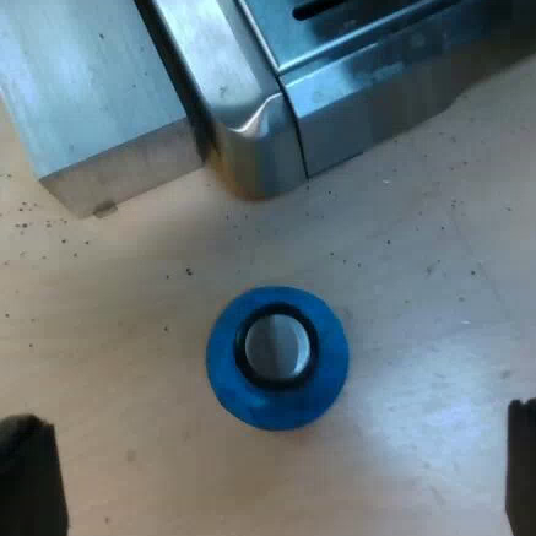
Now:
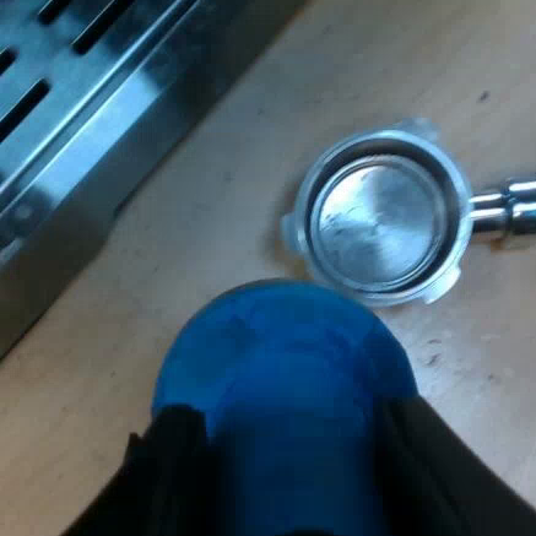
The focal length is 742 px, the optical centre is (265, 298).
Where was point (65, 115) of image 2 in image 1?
out of view
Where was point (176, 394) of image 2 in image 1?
moved
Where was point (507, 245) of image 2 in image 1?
out of view
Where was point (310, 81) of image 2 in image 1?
out of view
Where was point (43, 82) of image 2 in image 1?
out of view
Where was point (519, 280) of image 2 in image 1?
out of view
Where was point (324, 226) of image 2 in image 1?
out of view
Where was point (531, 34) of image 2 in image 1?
out of view
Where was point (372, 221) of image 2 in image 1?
out of view
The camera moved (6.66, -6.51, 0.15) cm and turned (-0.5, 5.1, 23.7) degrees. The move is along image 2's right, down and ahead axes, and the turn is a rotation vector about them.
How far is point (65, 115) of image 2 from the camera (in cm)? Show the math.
Match in image 1: out of view, so can't triangulate
Depth ≈ 23.8 cm
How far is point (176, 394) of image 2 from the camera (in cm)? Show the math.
Match in image 1: it moved, so can't triangulate
Depth ≈ 12.8 cm
